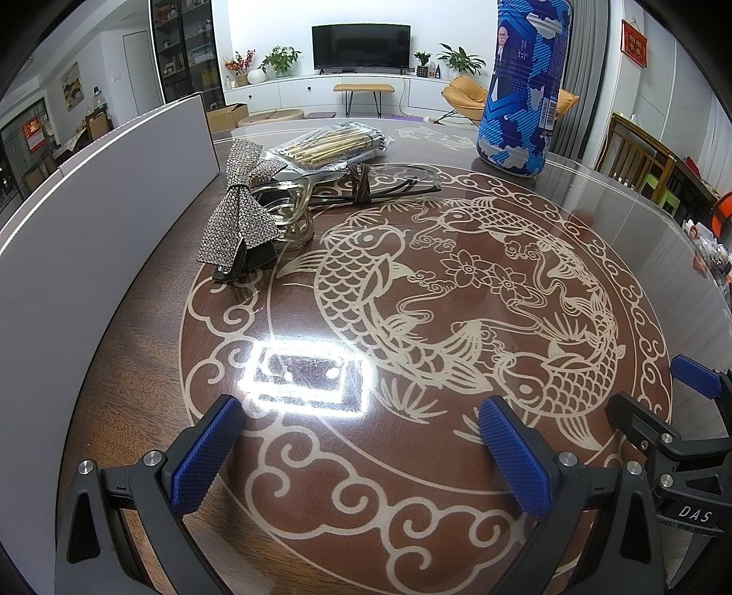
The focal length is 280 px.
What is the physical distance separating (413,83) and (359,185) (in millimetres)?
2663

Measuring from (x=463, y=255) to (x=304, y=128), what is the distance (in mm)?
350

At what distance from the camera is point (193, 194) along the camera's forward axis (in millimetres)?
238

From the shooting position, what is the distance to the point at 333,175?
0.207 metres

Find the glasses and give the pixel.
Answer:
(366, 185)

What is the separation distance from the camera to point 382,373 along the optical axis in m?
0.134

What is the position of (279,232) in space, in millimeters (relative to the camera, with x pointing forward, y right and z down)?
(156, -46, -49)

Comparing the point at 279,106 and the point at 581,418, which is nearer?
the point at 581,418

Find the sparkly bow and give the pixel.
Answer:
[240, 210]

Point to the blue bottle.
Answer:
[526, 86]

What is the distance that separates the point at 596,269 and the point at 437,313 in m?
0.174

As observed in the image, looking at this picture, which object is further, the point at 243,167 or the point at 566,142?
the point at 566,142

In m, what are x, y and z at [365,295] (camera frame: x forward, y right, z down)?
(0.162, 0.004, -0.012)

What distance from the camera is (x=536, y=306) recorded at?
158 mm

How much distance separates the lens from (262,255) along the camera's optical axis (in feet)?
0.560

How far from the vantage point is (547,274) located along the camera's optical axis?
0.175 meters

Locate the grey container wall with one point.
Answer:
[92,228]

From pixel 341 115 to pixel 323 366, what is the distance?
284.3 centimetres

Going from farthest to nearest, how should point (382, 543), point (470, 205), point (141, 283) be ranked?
1. point (470, 205)
2. point (141, 283)
3. point (382, 543)

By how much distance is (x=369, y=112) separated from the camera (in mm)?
2175

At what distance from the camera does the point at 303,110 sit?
86.17 inches
